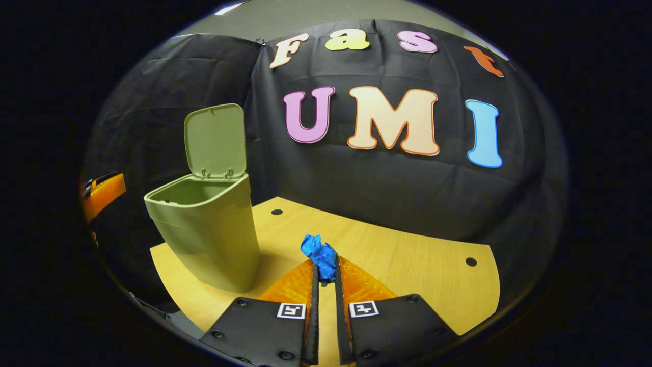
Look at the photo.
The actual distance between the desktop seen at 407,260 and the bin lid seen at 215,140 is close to 0.572 meters.
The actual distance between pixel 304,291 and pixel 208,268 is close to 0.263 meters.
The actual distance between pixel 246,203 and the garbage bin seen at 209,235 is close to 0.112 meters.
